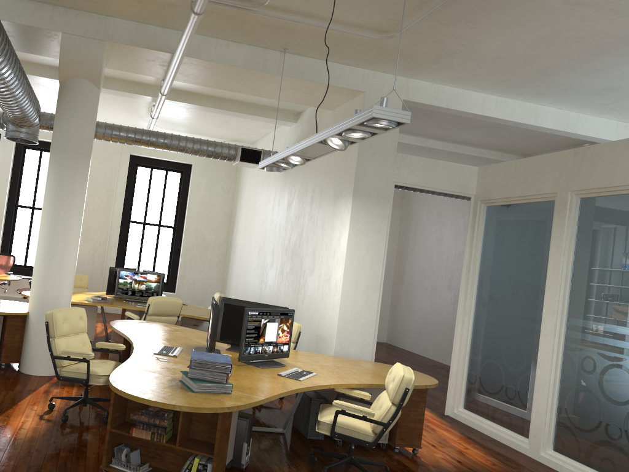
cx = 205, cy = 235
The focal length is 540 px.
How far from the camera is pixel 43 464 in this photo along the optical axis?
4.14 m

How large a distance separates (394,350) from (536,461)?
7.54 metres

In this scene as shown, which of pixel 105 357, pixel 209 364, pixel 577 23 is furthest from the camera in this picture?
pixel 105 357

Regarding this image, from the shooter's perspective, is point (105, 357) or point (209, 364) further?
point (105, 357)

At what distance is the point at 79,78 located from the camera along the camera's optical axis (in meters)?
6.79

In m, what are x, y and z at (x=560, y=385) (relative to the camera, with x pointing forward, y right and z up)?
(5.82, 3.79, -1.60)

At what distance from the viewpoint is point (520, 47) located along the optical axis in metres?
5.96

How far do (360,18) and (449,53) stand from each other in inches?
52.9

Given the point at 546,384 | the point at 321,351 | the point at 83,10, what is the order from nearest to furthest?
the point at 546,384, the point at 83,10, the point at 321,351

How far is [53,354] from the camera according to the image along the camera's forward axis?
17.2ft

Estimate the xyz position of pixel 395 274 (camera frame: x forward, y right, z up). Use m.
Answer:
(14.70, 5.12, -1.04)

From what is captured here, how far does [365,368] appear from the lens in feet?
19.4

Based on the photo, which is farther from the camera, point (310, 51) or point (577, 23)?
point (310, 51)

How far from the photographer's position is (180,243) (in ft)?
45.6

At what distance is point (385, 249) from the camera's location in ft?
23.7

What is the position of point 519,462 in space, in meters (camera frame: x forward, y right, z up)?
(5.74, 3.30, -2.38)

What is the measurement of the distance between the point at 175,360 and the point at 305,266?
12.9ft

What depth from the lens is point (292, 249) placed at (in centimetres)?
916

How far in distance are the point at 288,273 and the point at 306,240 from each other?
2.84 feet

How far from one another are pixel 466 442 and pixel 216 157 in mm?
5862

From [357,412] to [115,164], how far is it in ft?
32.6

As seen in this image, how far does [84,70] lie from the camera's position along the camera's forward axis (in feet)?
22.0

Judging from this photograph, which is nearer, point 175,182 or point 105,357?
point 105,357
